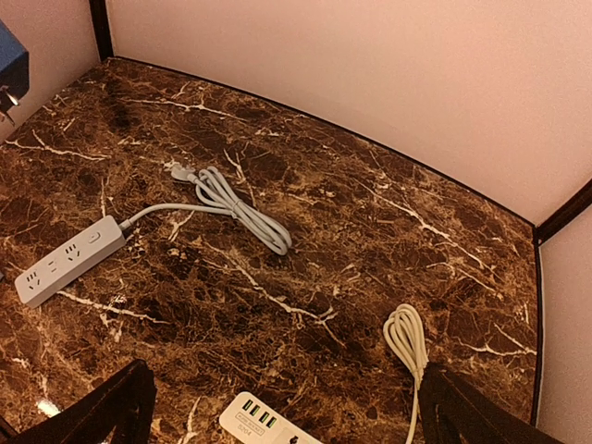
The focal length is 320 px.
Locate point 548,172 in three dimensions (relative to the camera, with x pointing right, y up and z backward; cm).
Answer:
(53.6, 10.2, -49.1)

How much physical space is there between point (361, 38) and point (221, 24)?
28.2cm

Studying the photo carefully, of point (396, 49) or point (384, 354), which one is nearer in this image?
point (384, 354)

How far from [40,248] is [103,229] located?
12.2 centimetres

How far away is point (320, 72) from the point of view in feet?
1.834

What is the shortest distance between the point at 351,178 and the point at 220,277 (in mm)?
281

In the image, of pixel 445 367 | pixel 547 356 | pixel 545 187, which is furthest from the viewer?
pixel 545 187

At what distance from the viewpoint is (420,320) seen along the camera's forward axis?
0.371 meters

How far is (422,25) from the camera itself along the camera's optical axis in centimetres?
41.6

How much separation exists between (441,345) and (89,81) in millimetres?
873

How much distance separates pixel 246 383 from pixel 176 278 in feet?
0.522

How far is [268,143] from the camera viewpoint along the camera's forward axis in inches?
21.60

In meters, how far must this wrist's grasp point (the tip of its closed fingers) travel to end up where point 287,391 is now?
0.281

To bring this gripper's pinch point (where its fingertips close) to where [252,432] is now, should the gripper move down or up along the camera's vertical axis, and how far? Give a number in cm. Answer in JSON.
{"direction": "down", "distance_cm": 16.5}

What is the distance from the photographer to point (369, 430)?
31.8 cm

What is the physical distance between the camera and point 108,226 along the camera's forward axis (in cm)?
38.2

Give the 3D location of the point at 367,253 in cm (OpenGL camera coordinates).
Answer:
(11.9, -4.6, -45.7)

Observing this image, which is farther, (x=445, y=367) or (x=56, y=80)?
(x=56, y=80)

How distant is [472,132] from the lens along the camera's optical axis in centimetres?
51.9

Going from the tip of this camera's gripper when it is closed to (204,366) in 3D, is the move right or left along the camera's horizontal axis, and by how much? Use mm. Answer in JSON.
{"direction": "left", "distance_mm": 96}

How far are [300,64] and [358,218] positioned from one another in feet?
1.050

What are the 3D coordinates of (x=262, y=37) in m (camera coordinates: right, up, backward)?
(-0.048, 0.358, -0.541)

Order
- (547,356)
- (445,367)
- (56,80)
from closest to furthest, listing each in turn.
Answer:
(445,367) → (547,356) → (56,80)

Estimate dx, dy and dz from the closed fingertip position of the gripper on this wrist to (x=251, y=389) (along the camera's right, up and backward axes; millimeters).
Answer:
(-42, -141, -236)

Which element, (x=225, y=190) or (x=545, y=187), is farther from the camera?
(x=545, y=187)

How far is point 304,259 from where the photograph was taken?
435 mm

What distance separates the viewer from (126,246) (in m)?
0.400
